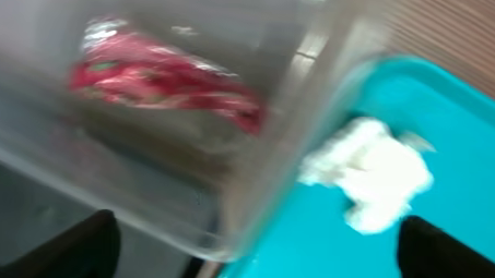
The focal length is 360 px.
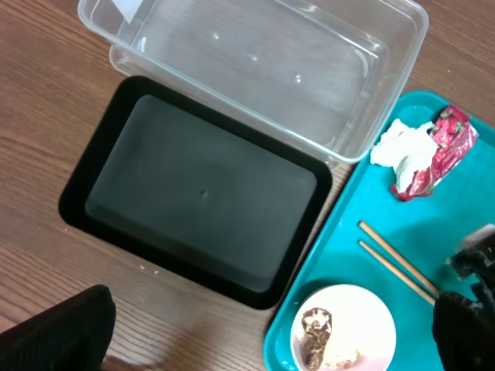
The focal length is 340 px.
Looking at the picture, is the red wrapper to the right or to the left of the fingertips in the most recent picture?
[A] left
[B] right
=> B
